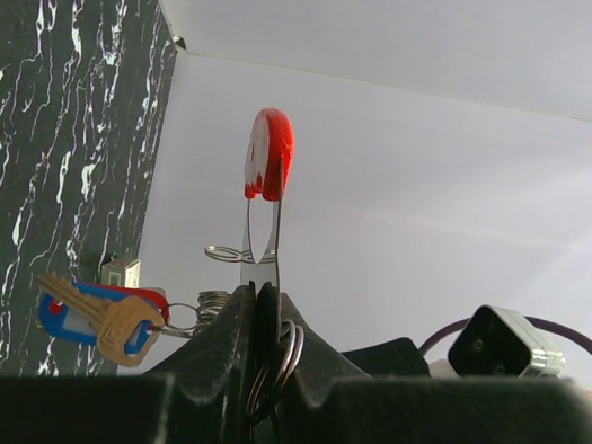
Q1. What distance separates the spot at pixel (576, 256) from the camera in mm? A rough figure will do. Don't use digits.
A1. seven hundred seventy-nine millimetres

Q2. Can you see whether the spot at pixel (323, 60) or the spot at pixel (8, 114) is farther from the camera?
A2. the spot at pixel (323, 60)

Q3. Is it the spot at pixel (518, 143) or the spot at pixel (379, 425) that's closer to the camera?
A3. the spot at pixel (379, 425)

Q4. How far off is the spot at pixel (576, 256) from the spot at pixel (275, 329) in mm? A rough figure will do. Don't use digits.
A4. eight hundred thirty-two millimetres

Q5. For the spot at pixel (56, 362) and the spot at pixel (275, 329), whose distance to the camera is larger?
A5. the spot at pixel (56, 362)

